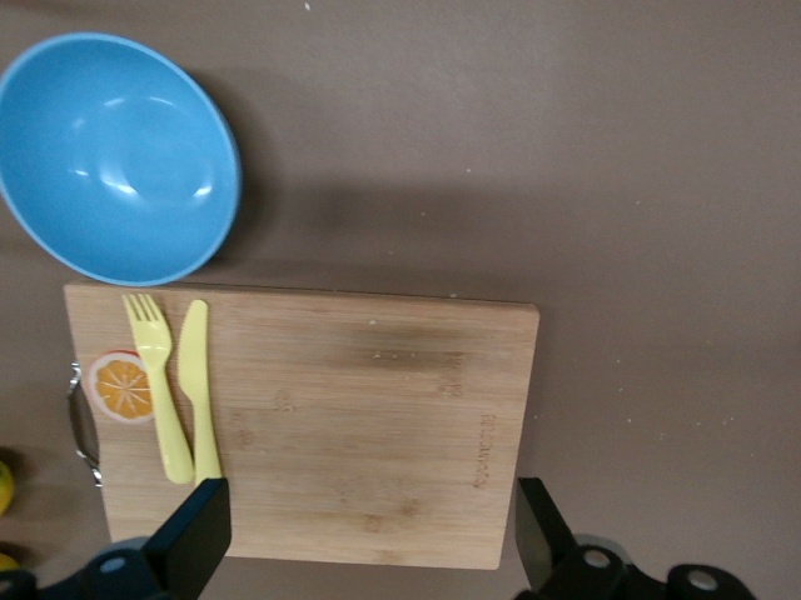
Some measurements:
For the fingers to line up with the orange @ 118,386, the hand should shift 0.199m to the left.
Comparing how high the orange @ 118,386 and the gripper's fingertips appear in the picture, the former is higher.
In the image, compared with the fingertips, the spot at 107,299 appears higher.
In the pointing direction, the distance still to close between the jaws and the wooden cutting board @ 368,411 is 0.194m.
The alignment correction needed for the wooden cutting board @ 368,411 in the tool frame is 0.017m to the left and 0.034m down.
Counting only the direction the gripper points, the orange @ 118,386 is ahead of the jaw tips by 0.187m.
